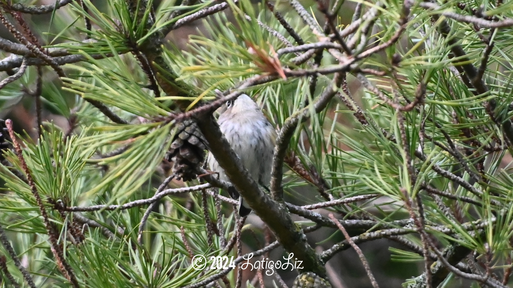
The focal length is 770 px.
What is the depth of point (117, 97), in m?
0.588
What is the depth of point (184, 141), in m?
0.660
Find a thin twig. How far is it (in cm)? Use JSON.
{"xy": [137, 201], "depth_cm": 76.4}
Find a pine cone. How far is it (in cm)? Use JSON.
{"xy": [187, 150], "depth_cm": 65.9}
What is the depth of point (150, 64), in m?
0.652
